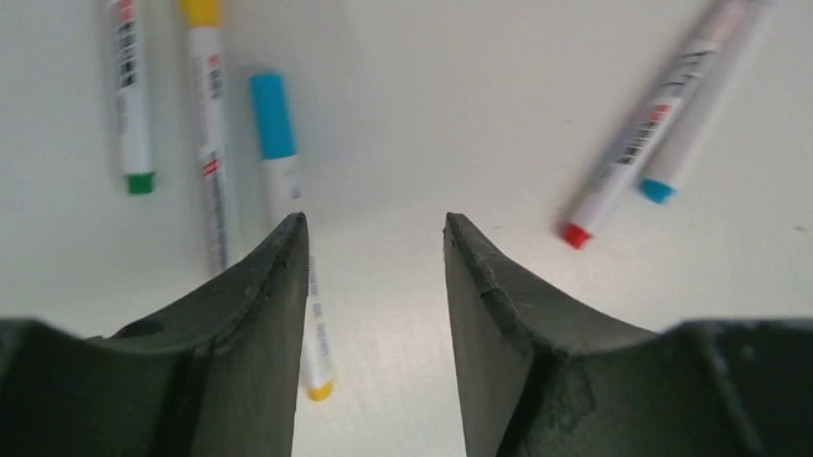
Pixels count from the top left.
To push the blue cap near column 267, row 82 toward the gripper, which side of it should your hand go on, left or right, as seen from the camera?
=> left
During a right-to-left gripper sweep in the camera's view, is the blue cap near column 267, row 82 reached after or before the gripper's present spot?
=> after
